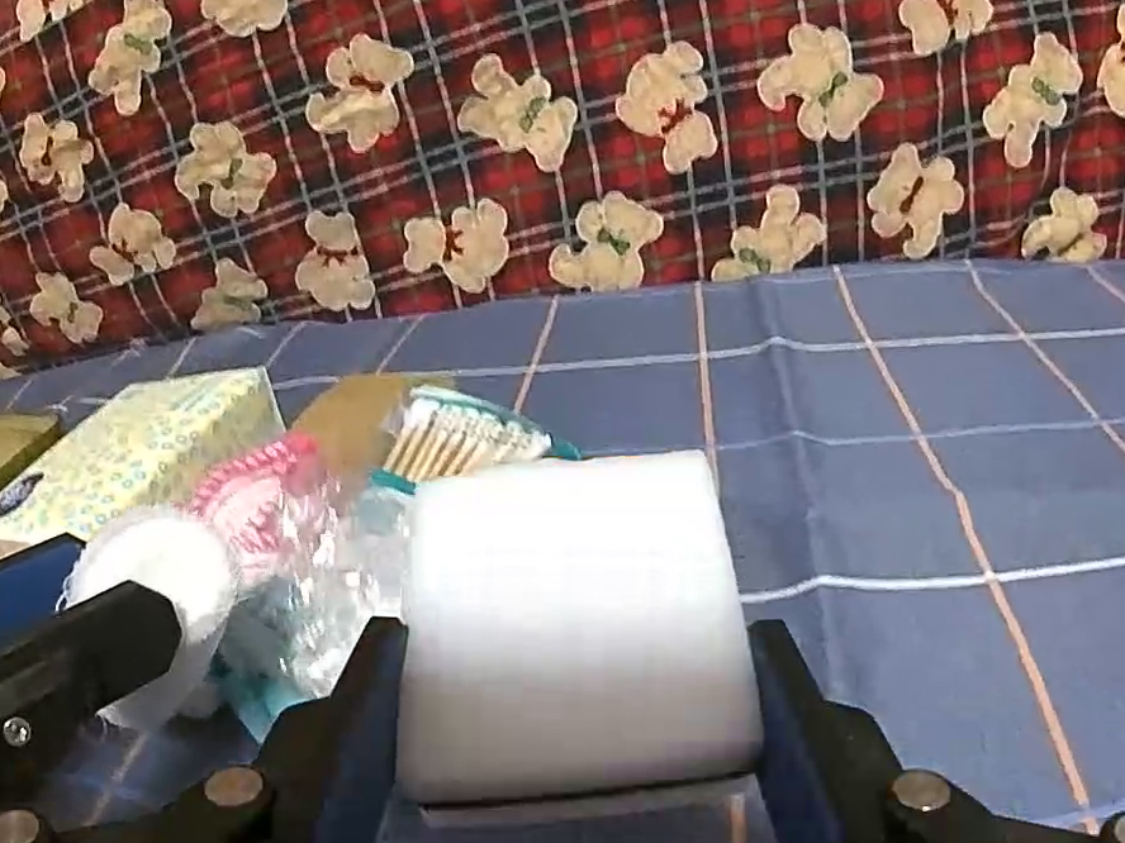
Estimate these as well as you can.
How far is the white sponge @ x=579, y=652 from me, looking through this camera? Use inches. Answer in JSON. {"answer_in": 4}
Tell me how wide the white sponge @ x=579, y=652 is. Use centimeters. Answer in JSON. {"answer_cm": 5}
